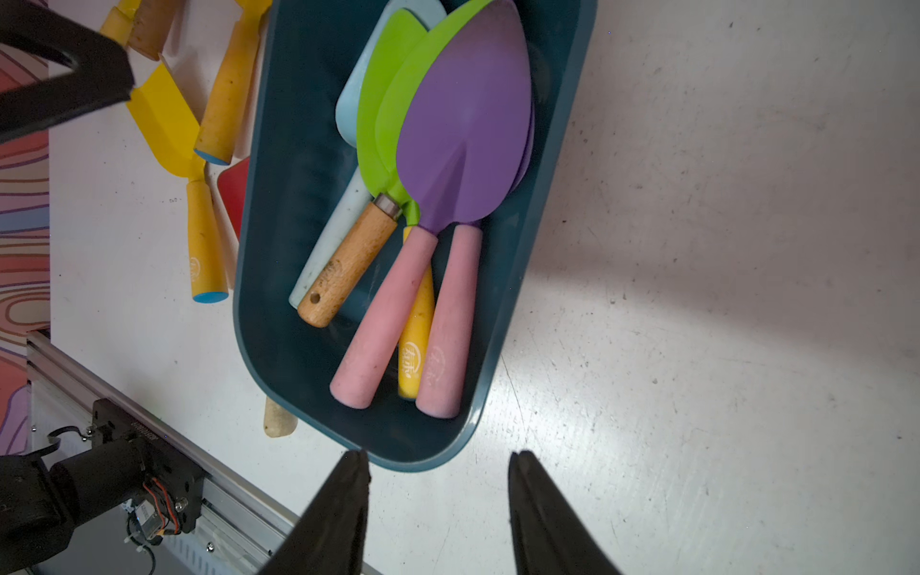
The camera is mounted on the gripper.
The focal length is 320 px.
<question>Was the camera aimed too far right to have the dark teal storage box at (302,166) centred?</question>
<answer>yes</answer>
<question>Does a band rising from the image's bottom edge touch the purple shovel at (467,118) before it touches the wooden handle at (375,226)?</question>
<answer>no</answer>
